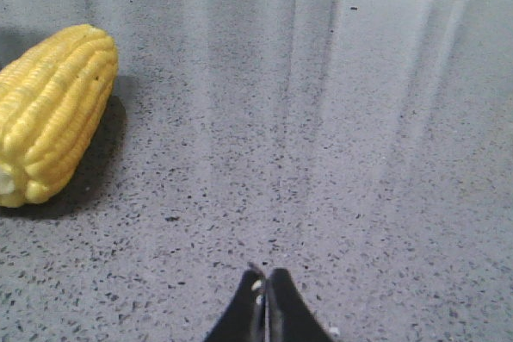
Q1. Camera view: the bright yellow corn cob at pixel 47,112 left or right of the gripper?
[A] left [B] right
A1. A

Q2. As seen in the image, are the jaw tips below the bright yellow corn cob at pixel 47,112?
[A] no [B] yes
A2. B

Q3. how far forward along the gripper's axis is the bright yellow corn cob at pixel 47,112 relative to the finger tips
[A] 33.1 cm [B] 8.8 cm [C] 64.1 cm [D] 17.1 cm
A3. B

